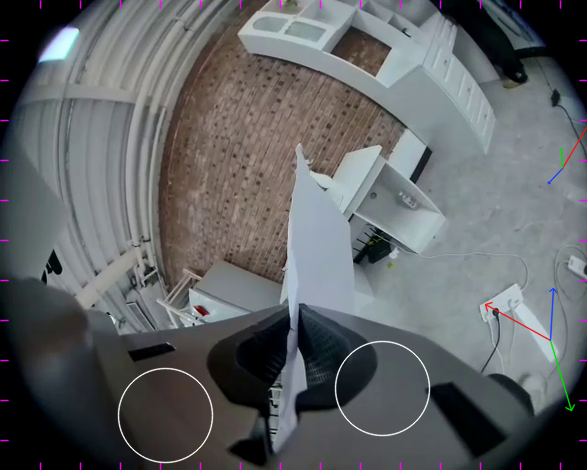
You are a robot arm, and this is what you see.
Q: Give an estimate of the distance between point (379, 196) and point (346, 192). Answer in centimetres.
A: Approx. 49.5 cm
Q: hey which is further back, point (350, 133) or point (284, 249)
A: Point (284, 249)
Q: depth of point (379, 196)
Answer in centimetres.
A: Approx. 104.9 cm
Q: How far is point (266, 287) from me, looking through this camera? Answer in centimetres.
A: Approx. 163.1 cm
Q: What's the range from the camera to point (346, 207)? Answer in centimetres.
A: Approx. 71.1 cm
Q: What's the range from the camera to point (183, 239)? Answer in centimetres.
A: Approx. 167.3 cm
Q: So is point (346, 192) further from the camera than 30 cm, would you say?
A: Yes
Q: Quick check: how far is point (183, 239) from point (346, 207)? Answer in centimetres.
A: Approx. 208.7 cm
